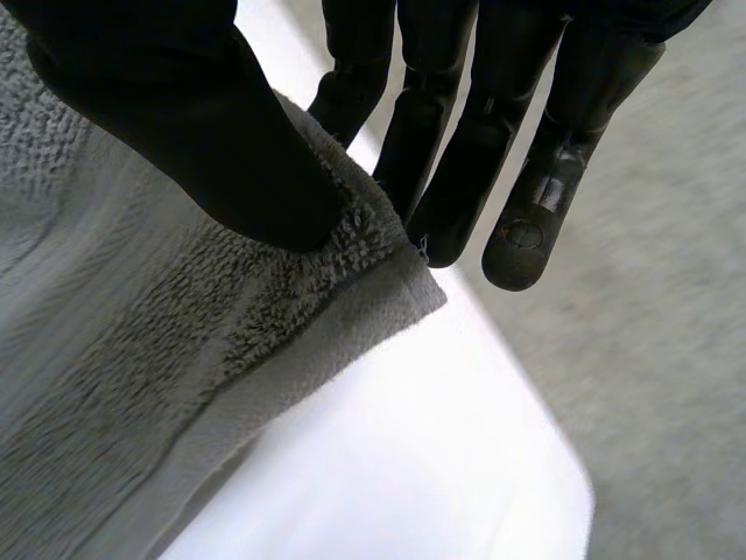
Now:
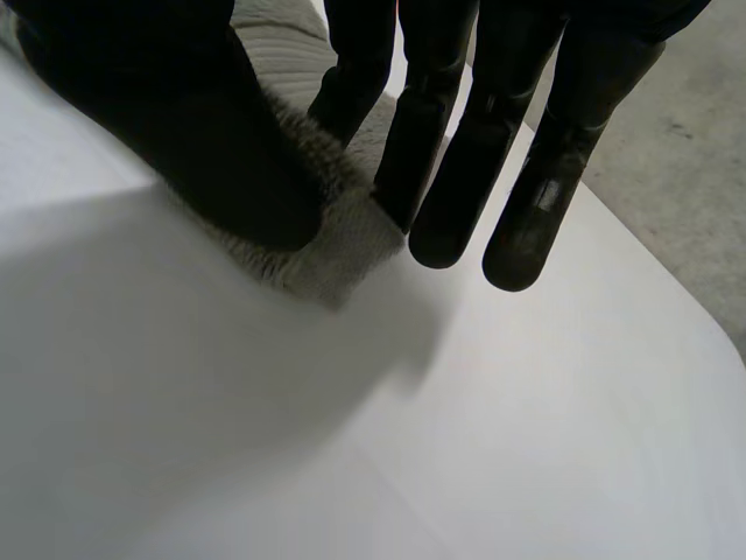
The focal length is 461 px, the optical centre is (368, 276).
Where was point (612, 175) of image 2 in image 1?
[519, 331]
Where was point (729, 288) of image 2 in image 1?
[598, 446]
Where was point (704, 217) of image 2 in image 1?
[585, 384]
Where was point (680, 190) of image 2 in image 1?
[569, 358]
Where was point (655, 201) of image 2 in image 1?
[550, 361]
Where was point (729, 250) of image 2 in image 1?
[601, 415]
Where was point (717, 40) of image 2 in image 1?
[606, 250]
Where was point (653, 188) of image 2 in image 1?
[549, 350]
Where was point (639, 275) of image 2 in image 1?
[515, 429]
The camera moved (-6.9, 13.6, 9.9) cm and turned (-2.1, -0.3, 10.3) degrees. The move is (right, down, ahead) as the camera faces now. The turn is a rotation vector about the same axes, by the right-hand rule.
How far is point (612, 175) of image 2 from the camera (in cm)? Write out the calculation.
Match in image 1: (519, 331)
Lens distortion: small
With the camera's turn undone = (519, 331) rotated by (2.1, 0.3, -10.3) degrees = (527, 286)
Shift in y = 286 - 175 = 111 px
Pixels from centre = 286 - 276 = 10 px
Depth = (focal length * move down - pixels from centre * move ahead) / shift = (461 * 13.6 - 10 * 9.9) / 111 = (6269.6 - 99) / 111 = 6170.6 / 111 = 55.6 cm
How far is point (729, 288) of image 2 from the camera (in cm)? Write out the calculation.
Match in image 1: (598, 446)
Lens distortion: small
With the camera's turn undone = (598, 446) rotated by (2.1, 0.3, -10.3) degrees = (623, 384)
Shift in x = 623 - 729 = -106 px
Pixels from centre = 623 - 368 = 255 px
Depth = (focal length * move right - pixels from centre * move ahead) / shift = (461 * (-6.9) - 255 * 9.9) / (-106) = (-3180.9 - 2524.5) / (-106) = -5705.4 / (-106) = 53.8 cm
